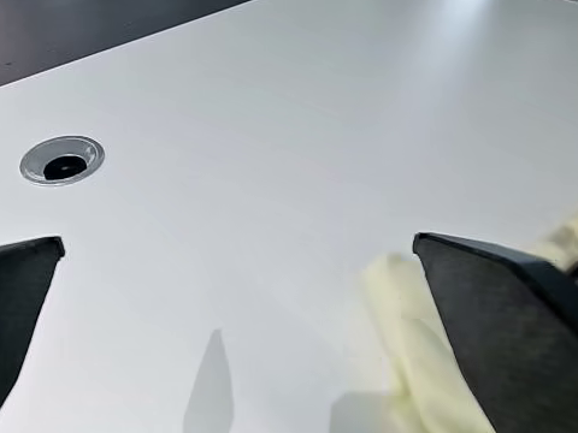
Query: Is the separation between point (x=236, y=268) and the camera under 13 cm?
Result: no
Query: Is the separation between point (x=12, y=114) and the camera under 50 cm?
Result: yes
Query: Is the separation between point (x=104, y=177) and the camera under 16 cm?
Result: no
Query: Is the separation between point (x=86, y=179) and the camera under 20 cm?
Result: no
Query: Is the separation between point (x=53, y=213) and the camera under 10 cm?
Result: no
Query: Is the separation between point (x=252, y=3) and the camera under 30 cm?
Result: no
